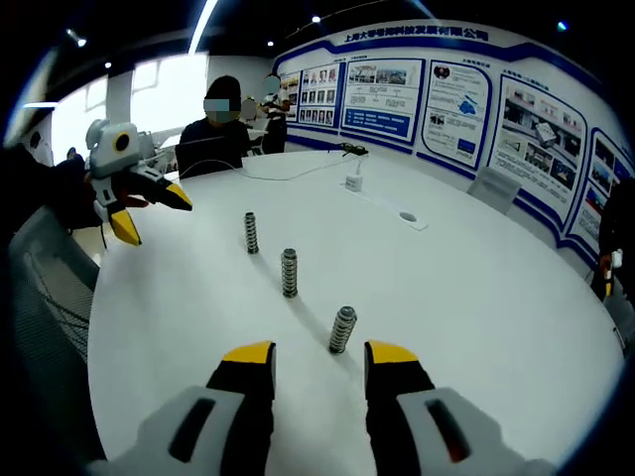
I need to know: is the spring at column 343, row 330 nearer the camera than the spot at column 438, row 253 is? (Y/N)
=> Y
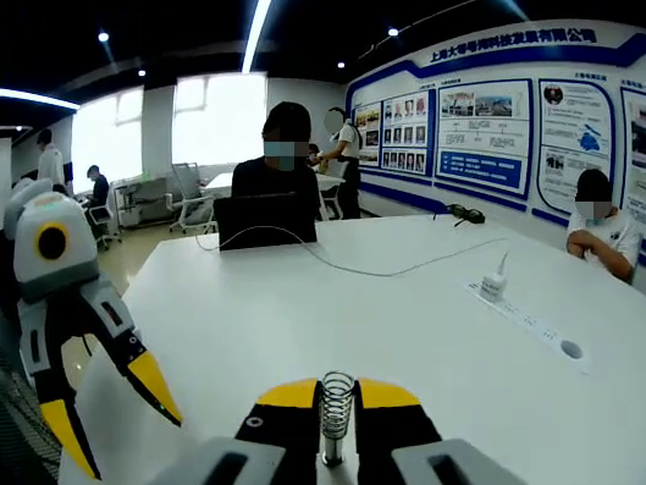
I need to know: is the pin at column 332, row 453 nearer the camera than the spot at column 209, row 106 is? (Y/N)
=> Y
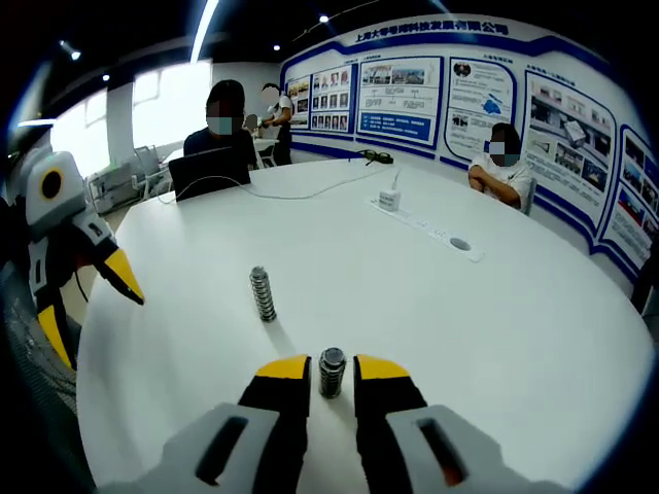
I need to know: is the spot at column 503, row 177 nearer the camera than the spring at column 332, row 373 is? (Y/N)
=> N
